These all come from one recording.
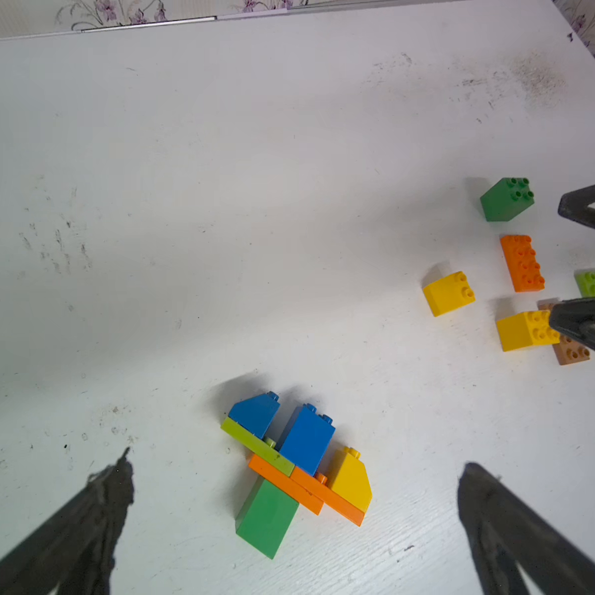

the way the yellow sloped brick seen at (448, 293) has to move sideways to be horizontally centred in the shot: left.
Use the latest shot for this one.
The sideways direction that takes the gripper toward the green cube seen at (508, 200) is right.
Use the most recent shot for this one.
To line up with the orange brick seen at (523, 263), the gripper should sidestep right.
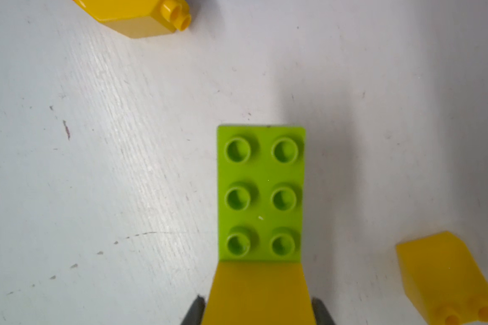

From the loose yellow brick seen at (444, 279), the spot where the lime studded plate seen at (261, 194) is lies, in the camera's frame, 0.095 m to the left, 0.046 m up and 0.043 m back.
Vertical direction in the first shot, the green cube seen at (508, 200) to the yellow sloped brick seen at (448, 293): down.
